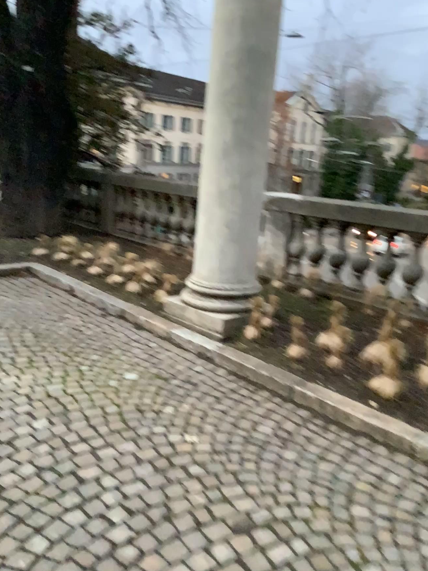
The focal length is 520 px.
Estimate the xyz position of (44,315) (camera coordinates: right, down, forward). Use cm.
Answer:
(-143, 25, 437)

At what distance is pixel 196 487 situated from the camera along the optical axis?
239cm

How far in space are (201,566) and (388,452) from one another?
1381mm

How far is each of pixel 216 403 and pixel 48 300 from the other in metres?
2.17

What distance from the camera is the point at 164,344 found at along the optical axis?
4.12m

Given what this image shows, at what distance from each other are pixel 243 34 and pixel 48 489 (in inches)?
127

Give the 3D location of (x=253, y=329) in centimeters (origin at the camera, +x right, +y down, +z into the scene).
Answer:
(30, 34, 400)

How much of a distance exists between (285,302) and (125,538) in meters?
2.86

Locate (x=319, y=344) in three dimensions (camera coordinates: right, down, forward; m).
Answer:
(0.75, 0.42, 3.70)

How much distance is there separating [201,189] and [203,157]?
251 mm

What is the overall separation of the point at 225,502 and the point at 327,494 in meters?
0.50

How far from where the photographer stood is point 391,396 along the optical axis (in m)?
3.30

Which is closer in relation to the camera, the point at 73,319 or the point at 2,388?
the point at 2,388

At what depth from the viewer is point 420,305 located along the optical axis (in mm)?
4547

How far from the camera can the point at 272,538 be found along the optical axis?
2.10 metres

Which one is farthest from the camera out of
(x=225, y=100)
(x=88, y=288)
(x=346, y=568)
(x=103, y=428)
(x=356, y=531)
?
(x=88, y=288)

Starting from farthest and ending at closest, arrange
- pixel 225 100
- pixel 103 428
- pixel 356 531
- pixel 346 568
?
pixel 225 100 → pixel 103 428 → pixel 356 531 → pixel 346 568

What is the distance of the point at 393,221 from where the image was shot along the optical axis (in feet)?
15.2

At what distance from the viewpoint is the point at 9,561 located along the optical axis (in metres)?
1.87

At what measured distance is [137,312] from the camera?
14.3 ft

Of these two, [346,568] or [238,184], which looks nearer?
[346,568]

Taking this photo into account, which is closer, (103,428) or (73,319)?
(103,428)

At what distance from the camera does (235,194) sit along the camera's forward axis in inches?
156
